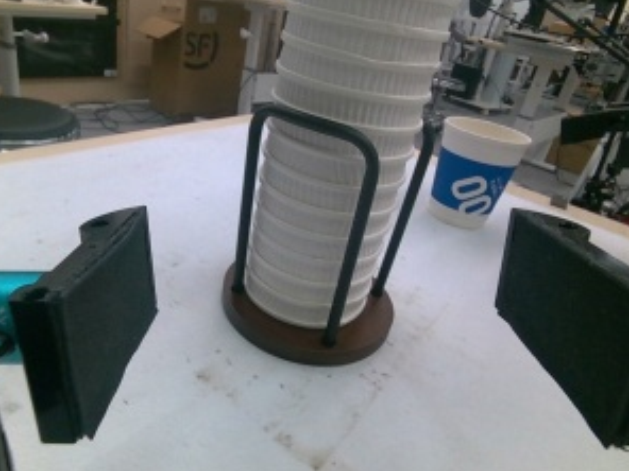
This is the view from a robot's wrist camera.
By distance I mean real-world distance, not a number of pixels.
[INFO] distance the spot at (122, 172) to the spot at (294, 219): 0.25 m
[INFO] farther object (the spot at (460, 295) | the spot at (213, 113)): The spot at (213, 113)
[INFO] farther target (the spot at (130, 47), the spot at (615, 85)): The spot at (130, 47)
[INFO] nearest pick (the spot at (13, 75), the spot at (122, 172)): The spot at (122, 172)
[INFO] the spot at (294, 219) camera distance: 0.23 m
